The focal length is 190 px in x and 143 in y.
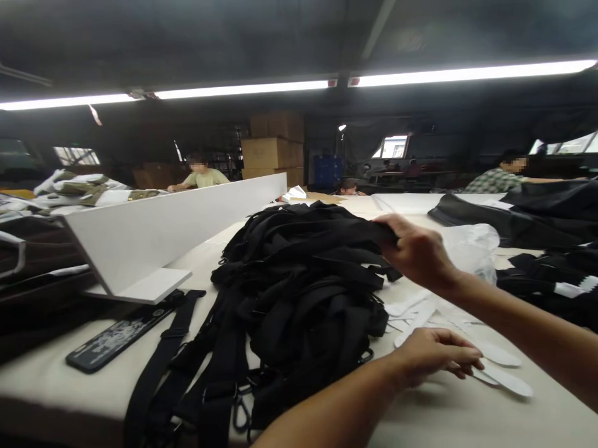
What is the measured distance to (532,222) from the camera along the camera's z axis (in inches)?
28.69

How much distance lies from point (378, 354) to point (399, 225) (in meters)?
0.322

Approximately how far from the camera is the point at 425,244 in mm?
224

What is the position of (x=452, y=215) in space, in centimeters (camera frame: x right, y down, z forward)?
(77.6, -6.0, 101.1)

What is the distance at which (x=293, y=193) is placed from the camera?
1.528 m

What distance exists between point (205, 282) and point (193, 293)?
5.5 cm

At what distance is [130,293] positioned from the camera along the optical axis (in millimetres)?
416

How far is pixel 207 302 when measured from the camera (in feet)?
1.594

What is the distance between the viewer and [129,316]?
1.386ft

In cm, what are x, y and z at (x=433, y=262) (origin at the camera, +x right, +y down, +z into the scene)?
(15.1, 5.7, 22.4)

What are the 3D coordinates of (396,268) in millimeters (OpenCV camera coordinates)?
(122, 73, 248)

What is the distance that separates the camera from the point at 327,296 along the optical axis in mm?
390

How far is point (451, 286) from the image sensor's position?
0.219 m

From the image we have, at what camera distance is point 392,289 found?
0.518 metres
